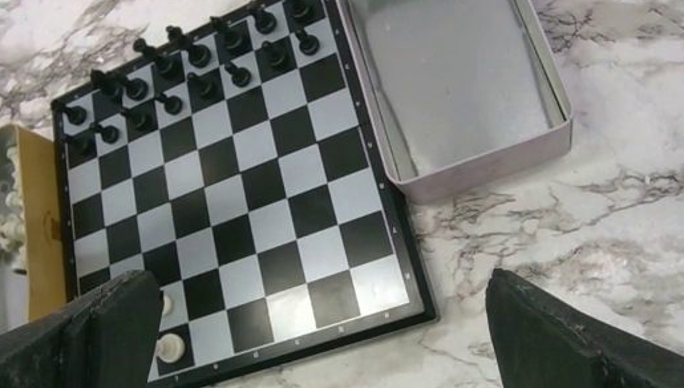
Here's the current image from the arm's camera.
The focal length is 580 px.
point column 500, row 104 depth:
388 millimeters
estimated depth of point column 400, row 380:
364 millimeters
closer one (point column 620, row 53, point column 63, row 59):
point column 620, row 53
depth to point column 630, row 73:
366 millimeters
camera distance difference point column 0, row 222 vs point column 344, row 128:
91 millimeters
